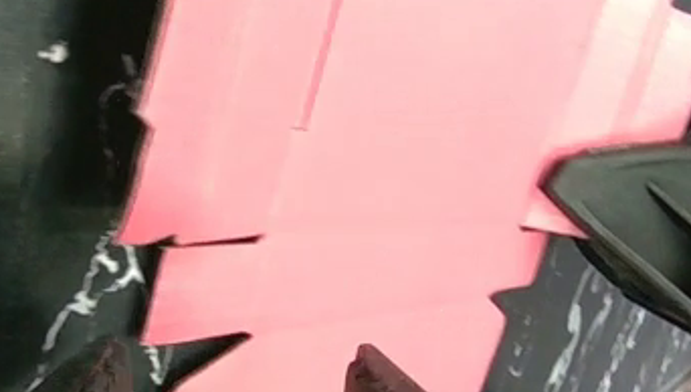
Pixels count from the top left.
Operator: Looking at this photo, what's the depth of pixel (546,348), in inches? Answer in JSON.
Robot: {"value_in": 15.4}
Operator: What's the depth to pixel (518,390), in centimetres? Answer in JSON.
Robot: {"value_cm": 37.8}
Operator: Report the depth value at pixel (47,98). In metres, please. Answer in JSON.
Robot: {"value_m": 0.129}
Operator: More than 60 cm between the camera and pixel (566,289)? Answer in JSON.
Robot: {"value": false}
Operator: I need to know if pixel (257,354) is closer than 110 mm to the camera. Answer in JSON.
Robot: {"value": false}
